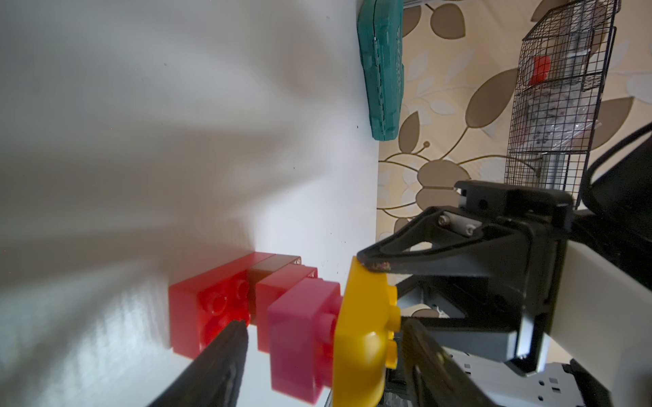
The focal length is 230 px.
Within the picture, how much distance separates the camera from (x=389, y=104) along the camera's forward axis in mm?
447

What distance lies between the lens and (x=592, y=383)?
31.4 centimetres

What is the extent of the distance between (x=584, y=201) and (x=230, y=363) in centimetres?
24.3

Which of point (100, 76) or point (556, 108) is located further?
point (556, 108)

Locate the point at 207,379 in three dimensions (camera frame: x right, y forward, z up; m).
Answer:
(-0.034, 0.066, -0.048)

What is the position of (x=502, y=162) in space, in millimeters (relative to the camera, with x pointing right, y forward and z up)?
(462, 592, 98)

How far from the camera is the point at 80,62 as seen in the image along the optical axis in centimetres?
7.5

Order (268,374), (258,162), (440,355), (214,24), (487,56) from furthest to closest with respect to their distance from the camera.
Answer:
(487,56), (268,374), (258,162), (214,24), (440,355)

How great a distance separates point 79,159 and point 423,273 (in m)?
0.150

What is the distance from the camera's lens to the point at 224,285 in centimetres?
11.8

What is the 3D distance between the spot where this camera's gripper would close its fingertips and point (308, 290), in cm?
2.1

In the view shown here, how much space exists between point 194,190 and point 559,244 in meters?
0.195

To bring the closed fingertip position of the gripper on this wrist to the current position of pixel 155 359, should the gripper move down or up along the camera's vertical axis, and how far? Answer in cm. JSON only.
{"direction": "down", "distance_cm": 1.8}

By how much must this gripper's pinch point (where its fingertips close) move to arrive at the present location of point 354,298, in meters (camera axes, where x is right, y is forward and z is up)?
(0.013, 0.006, 0.010)

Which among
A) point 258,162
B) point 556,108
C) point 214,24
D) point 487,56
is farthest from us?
point 487,56

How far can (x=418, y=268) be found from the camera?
0.392ft

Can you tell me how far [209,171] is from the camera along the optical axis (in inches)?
4.86

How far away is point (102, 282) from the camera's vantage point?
85 millimetres

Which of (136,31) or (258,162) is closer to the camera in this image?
(136,31)

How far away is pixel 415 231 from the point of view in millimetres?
153

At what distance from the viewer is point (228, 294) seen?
0.119 meters

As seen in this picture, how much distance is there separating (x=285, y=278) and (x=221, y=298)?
0.106 feet

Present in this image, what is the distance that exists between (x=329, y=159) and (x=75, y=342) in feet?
0.820

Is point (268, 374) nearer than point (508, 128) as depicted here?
Yes

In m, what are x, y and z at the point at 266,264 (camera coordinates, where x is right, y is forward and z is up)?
(-0.037, 0.142, -0.036)

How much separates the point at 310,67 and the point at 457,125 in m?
0.550

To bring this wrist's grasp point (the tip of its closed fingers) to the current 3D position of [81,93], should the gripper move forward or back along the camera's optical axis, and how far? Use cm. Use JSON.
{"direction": "back", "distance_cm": 2.0}
